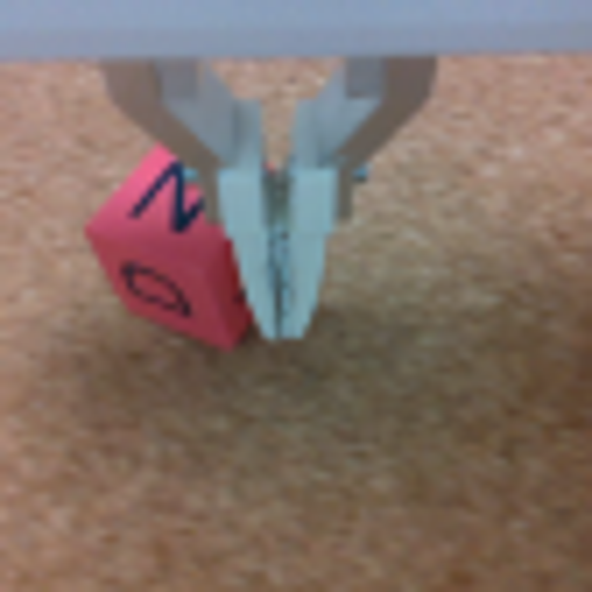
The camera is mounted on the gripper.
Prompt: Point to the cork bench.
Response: (391,461)

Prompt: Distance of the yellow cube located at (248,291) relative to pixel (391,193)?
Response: This photo doesn't show any yellow cube.

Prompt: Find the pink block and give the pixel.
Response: (165,250)

